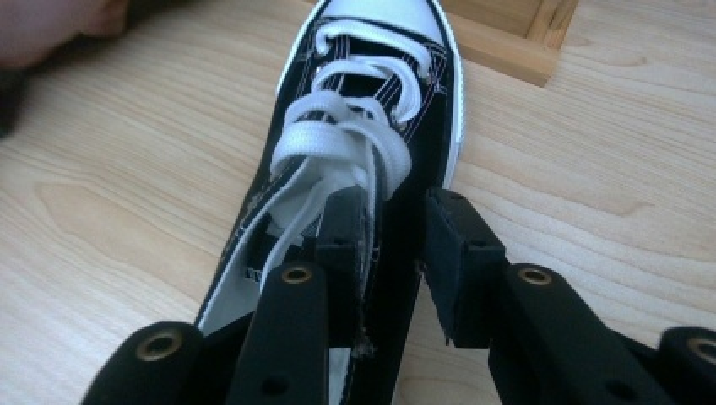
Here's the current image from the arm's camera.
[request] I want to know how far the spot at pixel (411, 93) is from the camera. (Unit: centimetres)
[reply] ~15.5 cm.
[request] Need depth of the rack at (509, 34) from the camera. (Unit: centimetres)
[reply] ~21.5 cm.
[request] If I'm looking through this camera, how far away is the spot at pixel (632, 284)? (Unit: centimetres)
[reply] ~16.7 cm.
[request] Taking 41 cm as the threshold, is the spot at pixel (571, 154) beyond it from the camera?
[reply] No.
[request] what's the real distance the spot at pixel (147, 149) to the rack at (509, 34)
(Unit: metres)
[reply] ~0.215 m.
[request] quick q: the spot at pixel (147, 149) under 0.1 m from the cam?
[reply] No.
